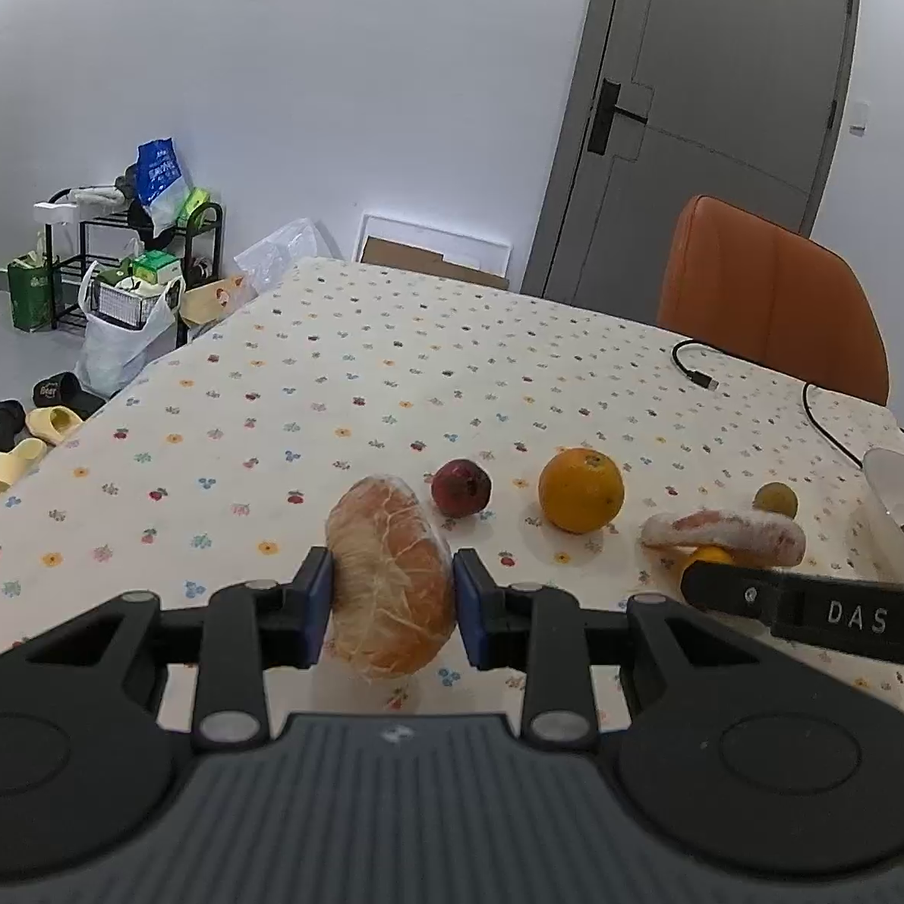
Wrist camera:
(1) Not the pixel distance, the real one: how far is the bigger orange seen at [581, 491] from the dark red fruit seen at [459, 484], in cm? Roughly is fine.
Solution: The distance is about 5 centimeters.
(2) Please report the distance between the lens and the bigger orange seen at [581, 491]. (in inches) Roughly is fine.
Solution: Its depth is about 9 inches.
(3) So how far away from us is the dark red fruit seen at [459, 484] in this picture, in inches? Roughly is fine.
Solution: I'd say 9 inches.
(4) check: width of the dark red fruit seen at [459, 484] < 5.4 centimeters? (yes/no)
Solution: Yes.
